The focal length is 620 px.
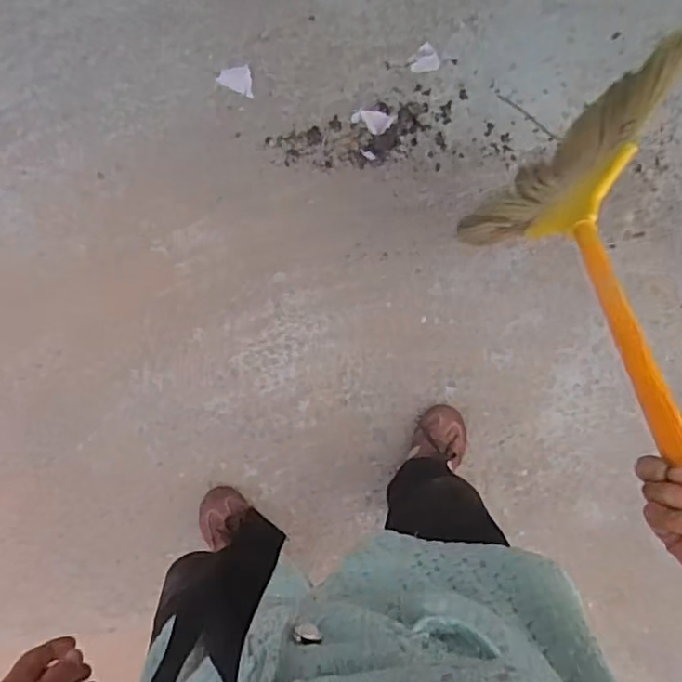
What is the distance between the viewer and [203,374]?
113.1cm

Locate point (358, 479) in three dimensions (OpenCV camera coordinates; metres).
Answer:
(0.032, 0.256, 1.146)

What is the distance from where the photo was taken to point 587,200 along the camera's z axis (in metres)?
0.790

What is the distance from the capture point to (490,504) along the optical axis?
1.171m

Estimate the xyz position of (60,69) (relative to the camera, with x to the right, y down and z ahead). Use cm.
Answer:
(-49.0, -47.6, 108.9)

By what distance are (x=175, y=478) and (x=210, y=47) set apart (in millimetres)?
781

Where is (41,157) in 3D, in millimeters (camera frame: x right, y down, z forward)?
(-532, -326, 1104)

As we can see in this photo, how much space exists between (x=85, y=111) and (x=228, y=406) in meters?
0.580

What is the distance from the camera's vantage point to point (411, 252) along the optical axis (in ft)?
3.776

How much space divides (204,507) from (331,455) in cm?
24.2

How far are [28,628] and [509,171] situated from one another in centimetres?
121.0

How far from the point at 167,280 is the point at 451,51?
66.7 centimetres

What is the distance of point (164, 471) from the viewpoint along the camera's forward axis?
1.135 meters

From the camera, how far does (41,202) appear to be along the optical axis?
1.108 metres

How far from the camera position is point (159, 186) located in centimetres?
111.4

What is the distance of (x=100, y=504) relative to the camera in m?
1.129

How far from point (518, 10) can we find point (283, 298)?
67.9cm

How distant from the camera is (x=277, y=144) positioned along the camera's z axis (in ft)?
3.718
